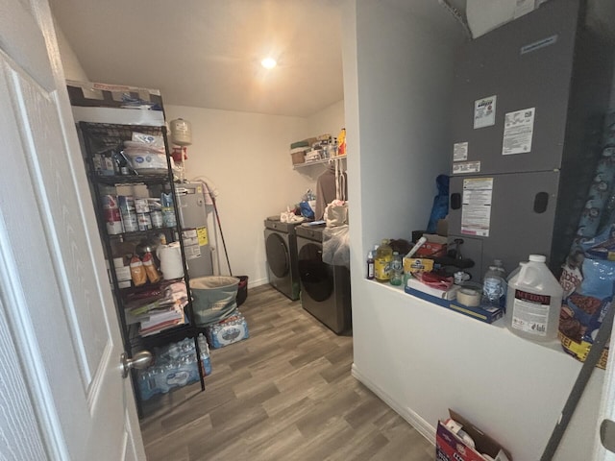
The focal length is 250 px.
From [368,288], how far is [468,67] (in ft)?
4.21

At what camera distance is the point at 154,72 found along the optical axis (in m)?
2.07

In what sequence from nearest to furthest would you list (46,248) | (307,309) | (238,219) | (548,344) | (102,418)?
(46,248) → (102,418) → (548,344) → (307,309) → (238,219)

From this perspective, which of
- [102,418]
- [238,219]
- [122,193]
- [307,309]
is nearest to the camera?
[102,418]

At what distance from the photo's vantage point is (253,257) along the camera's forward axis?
3510 mm

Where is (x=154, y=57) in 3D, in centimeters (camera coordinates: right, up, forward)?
(-114, 129, 184)

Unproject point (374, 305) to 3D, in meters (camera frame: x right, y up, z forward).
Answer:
(0.43, -0.48, 1.58)

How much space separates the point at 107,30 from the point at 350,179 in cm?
175

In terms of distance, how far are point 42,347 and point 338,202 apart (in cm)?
229

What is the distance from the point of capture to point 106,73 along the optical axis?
205 cm

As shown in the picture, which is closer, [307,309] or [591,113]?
[591,113]

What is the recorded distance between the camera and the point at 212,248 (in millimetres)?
3158

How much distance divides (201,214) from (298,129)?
1.91m

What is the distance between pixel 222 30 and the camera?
157 centimetres

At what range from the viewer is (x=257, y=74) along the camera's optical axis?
7.15ft

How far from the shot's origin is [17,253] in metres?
0.33

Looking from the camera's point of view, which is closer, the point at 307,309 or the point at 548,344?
the point at 548,344

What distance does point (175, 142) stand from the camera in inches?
103

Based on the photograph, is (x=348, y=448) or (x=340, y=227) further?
(x=340, y=227)

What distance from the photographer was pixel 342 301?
227cm

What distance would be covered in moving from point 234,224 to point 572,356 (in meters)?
3.15

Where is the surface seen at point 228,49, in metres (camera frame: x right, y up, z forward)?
(-0.57, 1.29, 1.76)

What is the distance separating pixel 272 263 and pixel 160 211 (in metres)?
1.92
